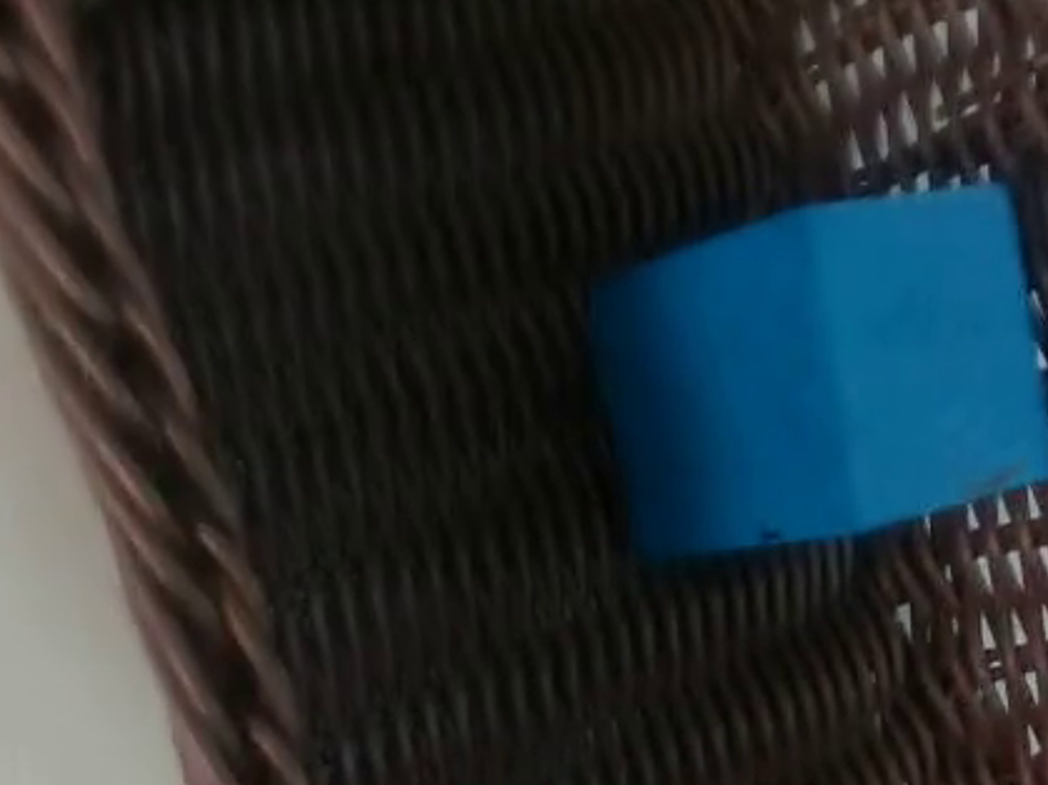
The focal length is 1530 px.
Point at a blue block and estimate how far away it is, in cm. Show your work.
Location: (814, 376)
Opposite edges: (797, 209), (868, 534)
Span in the image = sqrt((868 - 797)**2 + (534 - 209)**2) = 333 px
Actual span ~ 4.9 cm
Distance = focal length * actual span / span in the image = 1530 * 4.9 / 333 = 22.5 cm
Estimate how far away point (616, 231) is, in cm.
28.0
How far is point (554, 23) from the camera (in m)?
0.28
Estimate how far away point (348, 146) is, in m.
0.26
